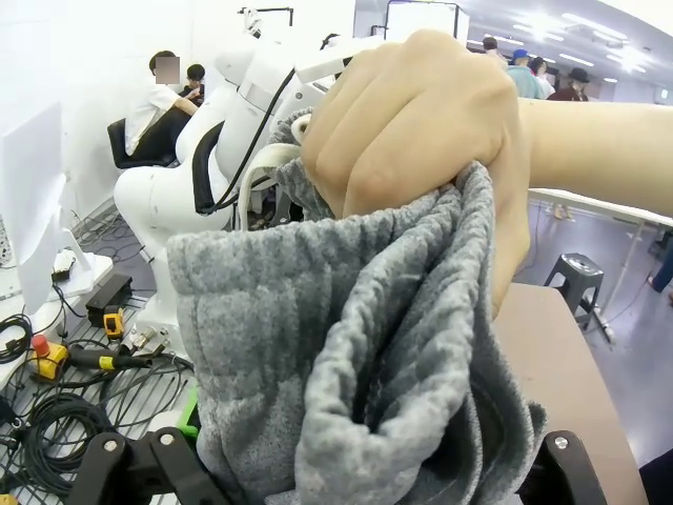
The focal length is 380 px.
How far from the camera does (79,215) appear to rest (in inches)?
100.11

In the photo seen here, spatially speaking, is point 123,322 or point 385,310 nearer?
point 385,310

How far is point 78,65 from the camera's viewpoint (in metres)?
2.08

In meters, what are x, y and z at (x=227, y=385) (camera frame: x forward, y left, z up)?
(0.078, 0.024, -0.027)

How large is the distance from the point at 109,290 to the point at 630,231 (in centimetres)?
495.0

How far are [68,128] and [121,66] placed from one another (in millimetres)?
760

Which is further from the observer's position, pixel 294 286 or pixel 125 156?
pixel 125 156

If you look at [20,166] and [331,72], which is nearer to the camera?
[331,72]

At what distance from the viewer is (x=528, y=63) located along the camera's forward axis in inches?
126.65

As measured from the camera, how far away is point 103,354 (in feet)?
2.16

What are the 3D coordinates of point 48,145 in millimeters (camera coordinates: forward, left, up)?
(745, 737, 300)

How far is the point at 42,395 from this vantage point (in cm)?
58.6

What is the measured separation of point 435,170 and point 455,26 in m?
4.75

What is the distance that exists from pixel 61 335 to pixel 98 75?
2590 mm

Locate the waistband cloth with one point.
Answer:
(347,348)

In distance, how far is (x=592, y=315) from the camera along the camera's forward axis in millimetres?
2021

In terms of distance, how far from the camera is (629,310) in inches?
87.74

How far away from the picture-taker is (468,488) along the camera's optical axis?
73mm
